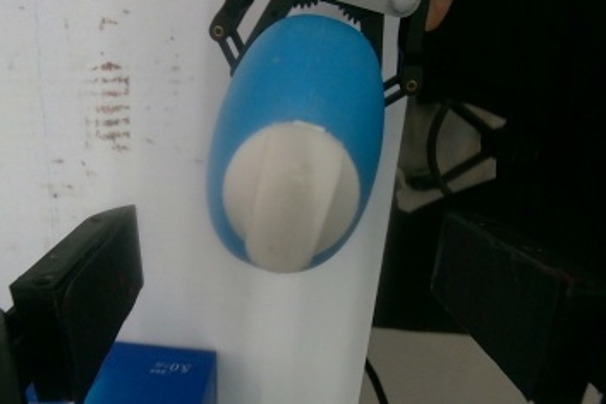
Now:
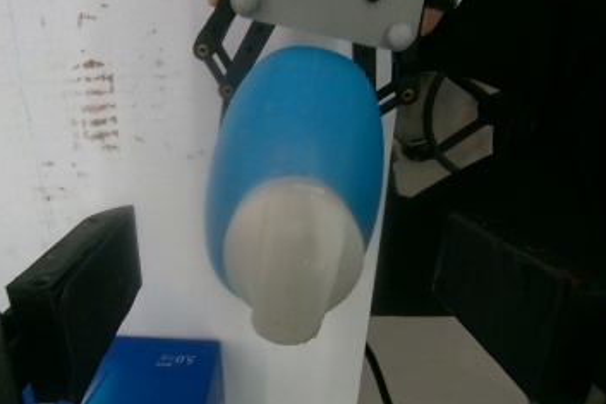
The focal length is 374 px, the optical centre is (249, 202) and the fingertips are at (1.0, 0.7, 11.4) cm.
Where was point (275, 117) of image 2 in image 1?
[280, 70]
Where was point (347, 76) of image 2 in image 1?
[354, 40]
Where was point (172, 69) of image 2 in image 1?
[187, 75]
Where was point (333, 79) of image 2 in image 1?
[340, 41]
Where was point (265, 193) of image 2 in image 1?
[266, 130]
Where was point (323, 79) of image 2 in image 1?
[330, 40]
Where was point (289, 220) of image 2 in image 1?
[288, 151]
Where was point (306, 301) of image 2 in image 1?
[300, 227]
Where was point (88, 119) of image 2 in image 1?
[101, 119]
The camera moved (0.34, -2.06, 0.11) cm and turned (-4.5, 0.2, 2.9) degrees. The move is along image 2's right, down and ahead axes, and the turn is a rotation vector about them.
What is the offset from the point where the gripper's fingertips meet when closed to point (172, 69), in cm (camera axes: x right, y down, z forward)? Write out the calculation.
In image 1: (187, 75)
Lens distortion: small
Without the rotation = (187, 75) rotated by (4.5, -0.2, -2.9) degrees = (176, 45)
Shift in y = 45 − 69 = -24 px
Pixels from centre = 45 − 202 = -157 px
Depth = (focal length × move down − pixels from centre × move ahead) ÷ shift = (374 × (-2.06) − (-157) × 0.11) ÷ (-24) = (-770.44 − (-17.27)) ÷ (-24) = -753.17 ÷ (-24) = 31.4 cm
Right of the camera = (x − centre x) × depth ÷ focal length = (172 − 249) × 31.4 ÷ 374 = -6.5 cm
Down from the camera = (y − centre y) × depth ÷ focal length = (69 − 202) × 31.4 ÷ 374 = -11.2 cm
From the fingertips = (right, down, depth) − fingertips = (-6.5, -11.2, 31.4) − (1.0, 0.7, 11.4) = (-7.5, -11.9, 20.0) cm
Between the fingers? no
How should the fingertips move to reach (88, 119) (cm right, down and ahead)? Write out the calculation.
In image 1: (101, 119)
Lens distortion: small
Without the rotation = (101, 119) rotated by (4.5, -0.2, -2.9) degrees = (92, 95)
Shift in y = 95 − 119 = -24 px
Pixels from centre = 95 − 202 = -107 px
Depth = (focal length × move down − pixels from centre × move ahead) ÷ shift = (374 × (-2.06) − (-107) × 0.11) ÷ (-24) = (-770.44 − (-11.77)) ÷ (-24) = -758.67 ÷ (-24) = 31.6 cm
Right of the camera = (x − centre x) × depth ÷ focal length = (88 − 249) × 31.6 ÷ 374 = -13.6 cm
Down from the camera = (y − centre y) × depth ÷ focal length = (119 − 202) × 31.6 ÷ 374 = -7.0 cm
From the fingertips = (right, down, depth) − fingertips = (-13.6, -7.0, 31.6) − (1.0, 0.7, 11.4) = (-14.6, -7.7, 20.2) cm
Between the fingers? no
